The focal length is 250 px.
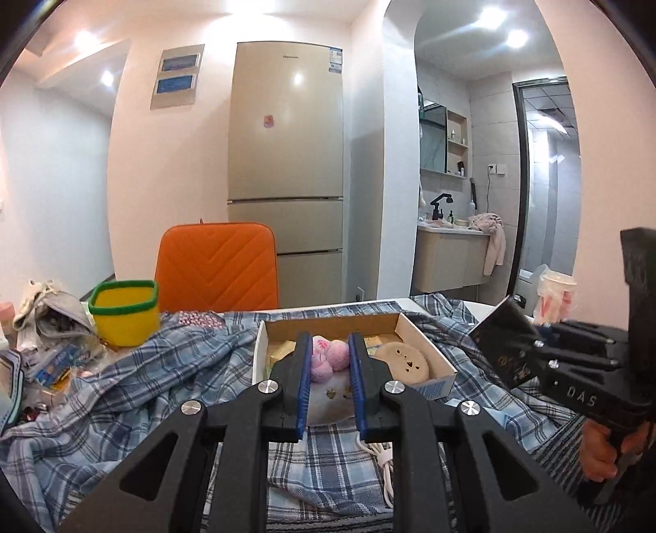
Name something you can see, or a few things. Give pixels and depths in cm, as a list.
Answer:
- small plush toy [328,369]: 10.6 cm
- fridge [287,164]: 100.4 cm
- rumpled plaid cloth [164,381]: 23.6 cm
- cardboard box [427,349]: 33.7 cm

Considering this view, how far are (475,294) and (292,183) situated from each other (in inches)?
74.42

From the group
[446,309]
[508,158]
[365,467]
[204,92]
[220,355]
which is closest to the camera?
[365,467]

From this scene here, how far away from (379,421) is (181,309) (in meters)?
0.66

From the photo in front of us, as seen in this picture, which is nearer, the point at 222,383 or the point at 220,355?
the point at 222,383

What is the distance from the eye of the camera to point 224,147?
1316 millimetres

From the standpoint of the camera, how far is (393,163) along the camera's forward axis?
1.23 meters

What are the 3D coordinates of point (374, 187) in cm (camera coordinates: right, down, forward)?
(27.0, -48.0, 133.9)

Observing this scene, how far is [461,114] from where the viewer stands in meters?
1.70

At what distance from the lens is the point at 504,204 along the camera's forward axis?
1.64 metres

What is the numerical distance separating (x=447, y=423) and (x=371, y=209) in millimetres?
1428

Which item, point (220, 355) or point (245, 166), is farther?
point (245, 166)

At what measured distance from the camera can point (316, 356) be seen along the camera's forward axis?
0.356 ft

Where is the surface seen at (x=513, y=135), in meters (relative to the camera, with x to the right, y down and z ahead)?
(1.521, -1.125, 1.385)

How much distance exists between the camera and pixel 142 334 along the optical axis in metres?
0.33

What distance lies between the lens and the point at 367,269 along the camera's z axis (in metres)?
1.51

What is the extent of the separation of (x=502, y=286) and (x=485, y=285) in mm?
189

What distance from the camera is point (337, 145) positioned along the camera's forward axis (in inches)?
41.14
